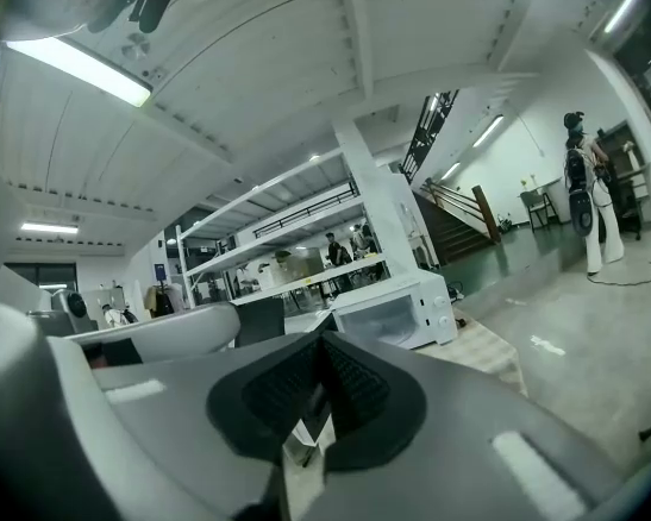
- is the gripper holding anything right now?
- no, it looks empty
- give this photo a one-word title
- workshop
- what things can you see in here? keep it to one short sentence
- there's a white microwave, a checked cloth, white shelving, a staircase, a few people and a black gripper.
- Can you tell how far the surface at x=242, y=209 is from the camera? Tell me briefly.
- Its depth is about 1.63 m.
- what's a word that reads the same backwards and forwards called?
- it's called a palindrome.
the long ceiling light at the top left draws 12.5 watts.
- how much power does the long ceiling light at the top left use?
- 12.5 watts
